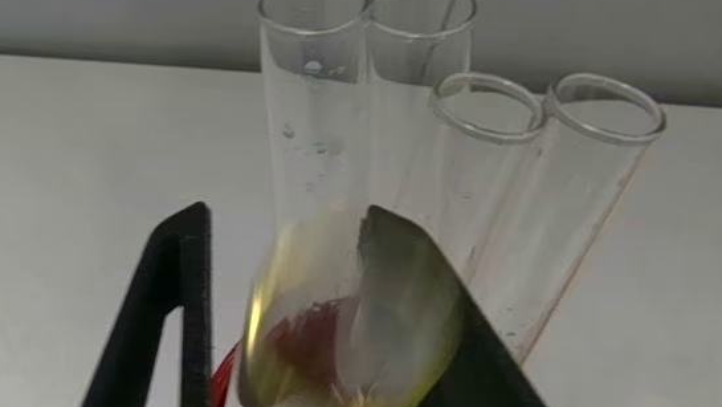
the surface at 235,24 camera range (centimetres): 32.8
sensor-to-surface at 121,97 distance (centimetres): 32.4
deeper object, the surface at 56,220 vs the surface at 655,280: surface at 655,280
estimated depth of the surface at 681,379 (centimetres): 32.2
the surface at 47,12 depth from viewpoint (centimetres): 31.0
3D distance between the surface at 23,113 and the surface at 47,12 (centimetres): 3.9
